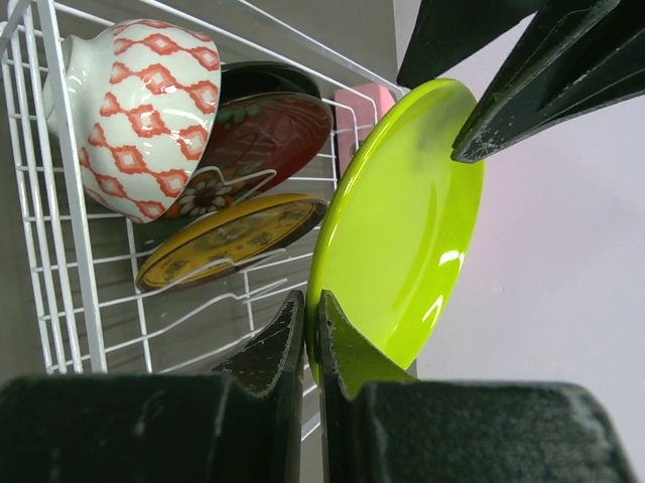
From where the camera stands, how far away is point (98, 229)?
10.93 inches

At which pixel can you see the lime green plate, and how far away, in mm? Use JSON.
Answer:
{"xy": [403, 221], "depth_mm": 209}

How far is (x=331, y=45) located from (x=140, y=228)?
1.315 ft

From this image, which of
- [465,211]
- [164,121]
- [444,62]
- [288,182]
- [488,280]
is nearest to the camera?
[164,121]

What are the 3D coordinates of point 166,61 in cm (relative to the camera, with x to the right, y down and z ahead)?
(-7.4, -8.8, 18.7)

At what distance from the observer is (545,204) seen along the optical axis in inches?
26.65

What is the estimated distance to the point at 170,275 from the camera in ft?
1.002

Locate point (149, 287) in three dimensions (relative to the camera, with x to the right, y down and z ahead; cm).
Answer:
(-12.8, 3.2, 29.2)

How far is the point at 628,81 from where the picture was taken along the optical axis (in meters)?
0.149

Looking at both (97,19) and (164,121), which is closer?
(164,121)

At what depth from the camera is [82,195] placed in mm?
165

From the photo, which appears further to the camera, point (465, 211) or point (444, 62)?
point (465, 211)

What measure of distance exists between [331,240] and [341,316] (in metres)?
0.026

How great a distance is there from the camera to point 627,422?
0.655m

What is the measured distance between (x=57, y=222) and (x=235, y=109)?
0.365ft

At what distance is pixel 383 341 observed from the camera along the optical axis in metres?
0.218

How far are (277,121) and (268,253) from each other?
0.483 feet

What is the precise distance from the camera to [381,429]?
0.101 ft
